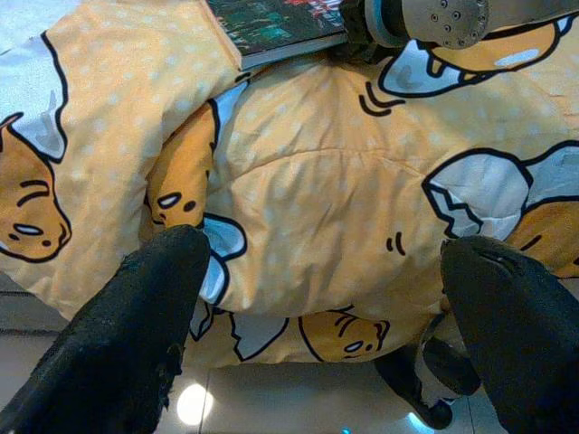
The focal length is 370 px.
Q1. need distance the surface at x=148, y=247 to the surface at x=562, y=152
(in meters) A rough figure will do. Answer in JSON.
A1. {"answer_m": 0.41}

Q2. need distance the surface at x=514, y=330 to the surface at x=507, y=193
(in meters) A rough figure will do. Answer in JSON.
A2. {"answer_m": 0.34}

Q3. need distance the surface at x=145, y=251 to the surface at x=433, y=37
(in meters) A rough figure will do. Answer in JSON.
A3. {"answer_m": 0.29}

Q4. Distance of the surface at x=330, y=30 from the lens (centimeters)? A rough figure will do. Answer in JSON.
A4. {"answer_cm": 37}

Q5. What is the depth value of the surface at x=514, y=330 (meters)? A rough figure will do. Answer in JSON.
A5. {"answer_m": 0.07}

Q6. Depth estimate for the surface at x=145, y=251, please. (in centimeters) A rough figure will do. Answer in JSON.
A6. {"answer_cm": 8}

